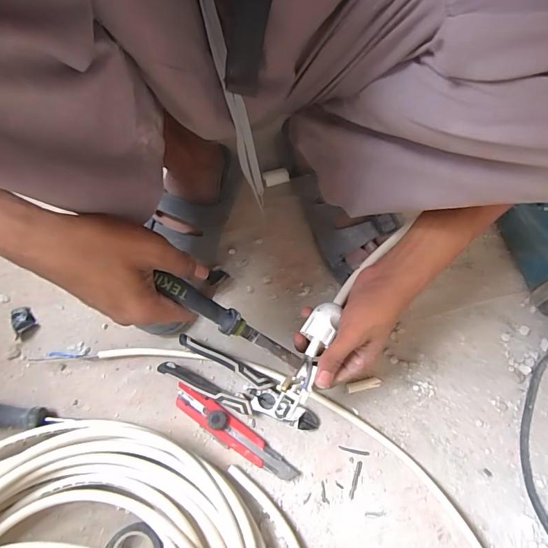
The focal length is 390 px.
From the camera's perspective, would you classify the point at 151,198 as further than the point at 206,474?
No

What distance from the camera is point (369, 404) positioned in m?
0.442

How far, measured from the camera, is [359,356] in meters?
0.363

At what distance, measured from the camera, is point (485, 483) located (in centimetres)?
40.2

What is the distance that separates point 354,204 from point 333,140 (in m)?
0.068

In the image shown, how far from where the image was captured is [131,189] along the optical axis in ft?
0.970

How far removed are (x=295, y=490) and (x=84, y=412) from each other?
0.262 m

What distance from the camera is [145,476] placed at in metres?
0.383

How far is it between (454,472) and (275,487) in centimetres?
20.5

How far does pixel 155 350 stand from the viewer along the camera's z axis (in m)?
0.474

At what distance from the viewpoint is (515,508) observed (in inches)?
15.35

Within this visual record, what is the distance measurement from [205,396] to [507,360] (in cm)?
37.2

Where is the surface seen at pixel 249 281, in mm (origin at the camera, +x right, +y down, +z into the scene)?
(-31, 14, 512)

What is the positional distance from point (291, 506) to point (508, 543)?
238 mm

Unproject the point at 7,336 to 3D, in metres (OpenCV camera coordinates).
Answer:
(-0.331, 0.082, 0.489)

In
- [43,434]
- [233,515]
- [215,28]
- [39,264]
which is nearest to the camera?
[39,264]

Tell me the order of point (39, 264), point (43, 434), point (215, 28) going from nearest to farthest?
point (39, 264), point (215, 28), point (43, 434)

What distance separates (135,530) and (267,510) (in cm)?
13.8

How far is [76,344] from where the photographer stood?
0.481 metres

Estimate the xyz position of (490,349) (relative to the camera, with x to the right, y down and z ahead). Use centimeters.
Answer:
(27.3, 9.7, 46.5)

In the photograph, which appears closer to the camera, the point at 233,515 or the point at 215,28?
the point at 215,28

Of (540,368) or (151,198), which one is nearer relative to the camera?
(151,198)

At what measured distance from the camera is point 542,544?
370 millimetres
